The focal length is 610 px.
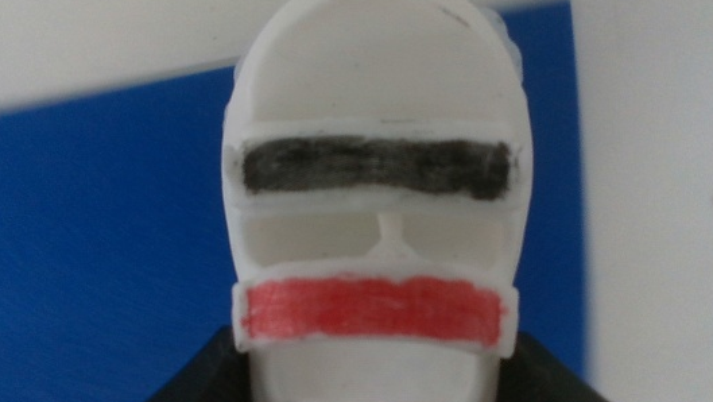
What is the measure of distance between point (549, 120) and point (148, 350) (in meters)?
0.114

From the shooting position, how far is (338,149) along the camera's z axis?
89mm

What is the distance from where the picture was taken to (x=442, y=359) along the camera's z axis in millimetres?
89

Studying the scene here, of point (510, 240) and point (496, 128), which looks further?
point (510, 240)

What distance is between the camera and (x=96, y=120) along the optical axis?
142mm

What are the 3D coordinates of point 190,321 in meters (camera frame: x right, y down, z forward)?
(-0.041, 0.030, 0.149)

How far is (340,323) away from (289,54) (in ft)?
0.133

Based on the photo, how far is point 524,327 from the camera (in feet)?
0.525

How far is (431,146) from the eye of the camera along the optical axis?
0.089m

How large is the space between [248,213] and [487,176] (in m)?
0.036

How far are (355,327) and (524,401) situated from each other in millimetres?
34

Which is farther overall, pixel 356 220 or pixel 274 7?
pixel 274 7

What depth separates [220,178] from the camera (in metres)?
0.143

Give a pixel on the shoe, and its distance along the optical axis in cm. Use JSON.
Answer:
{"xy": [374, 198], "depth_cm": 8.9}

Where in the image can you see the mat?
(68,240)

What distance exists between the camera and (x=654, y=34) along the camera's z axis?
0.145 m

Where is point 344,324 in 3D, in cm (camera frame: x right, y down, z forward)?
(-0.2, 1.8, 8.6)

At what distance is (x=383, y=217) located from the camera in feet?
0.295

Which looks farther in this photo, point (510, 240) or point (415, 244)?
point (510, 240)
